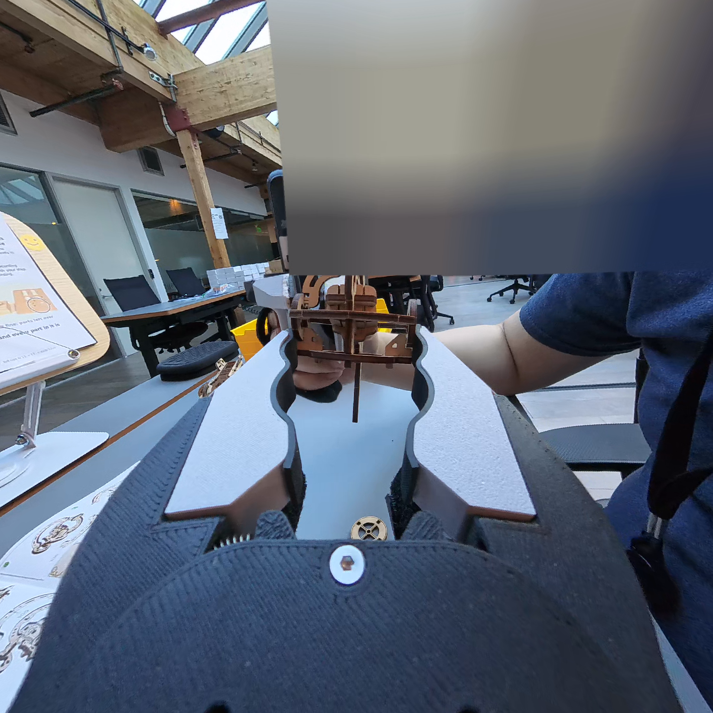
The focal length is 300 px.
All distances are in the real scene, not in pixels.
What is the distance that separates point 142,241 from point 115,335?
1.639m

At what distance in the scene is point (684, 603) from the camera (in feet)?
0.627

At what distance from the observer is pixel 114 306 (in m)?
4.236

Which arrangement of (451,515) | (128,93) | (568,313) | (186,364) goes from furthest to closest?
(128,93) > (186,364) > (568,313) > (451,515)

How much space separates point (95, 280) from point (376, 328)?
213.97 inches

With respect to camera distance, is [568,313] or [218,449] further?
[568,313]

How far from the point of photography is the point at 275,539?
5.7 centimetres

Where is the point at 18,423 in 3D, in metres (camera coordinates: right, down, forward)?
(-2.900, 0.578, 2.566)

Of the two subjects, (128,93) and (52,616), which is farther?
(128,93)

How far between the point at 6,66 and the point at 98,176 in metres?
1.160

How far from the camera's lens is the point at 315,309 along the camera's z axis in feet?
0.403

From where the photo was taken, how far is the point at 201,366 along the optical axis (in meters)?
0.668

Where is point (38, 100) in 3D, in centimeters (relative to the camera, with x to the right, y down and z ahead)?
(-374.5, -302.2, 352.6)

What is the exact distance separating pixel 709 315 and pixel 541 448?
20.2 centimetres

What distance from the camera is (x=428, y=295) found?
251.8 centimetres

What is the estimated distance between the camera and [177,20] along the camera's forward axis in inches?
143.35

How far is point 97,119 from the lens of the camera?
164.48 inches

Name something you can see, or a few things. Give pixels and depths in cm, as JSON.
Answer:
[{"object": "thin wooden stick", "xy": [356, 389], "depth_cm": 16.0}, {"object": "document stand", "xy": [91, 322], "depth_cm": 45.4}, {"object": "loose wooden wheel", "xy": [368, 528], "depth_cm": 24.9}, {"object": "grey table", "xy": [347, 463], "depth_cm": 33.3}]
